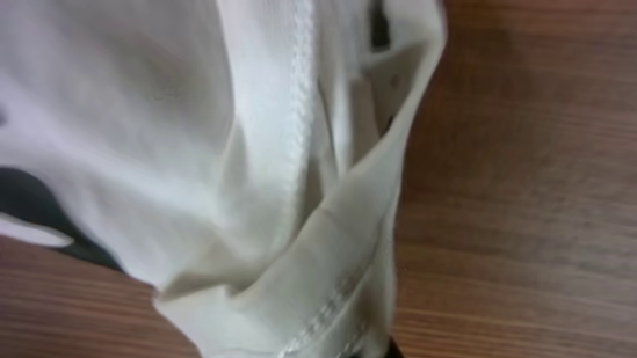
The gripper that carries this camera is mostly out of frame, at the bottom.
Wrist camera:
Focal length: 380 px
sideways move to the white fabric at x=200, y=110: Left by 6 centimeters
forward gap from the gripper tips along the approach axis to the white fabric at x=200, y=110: 7 centimeters
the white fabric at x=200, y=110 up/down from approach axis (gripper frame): Up by 5 centimeters
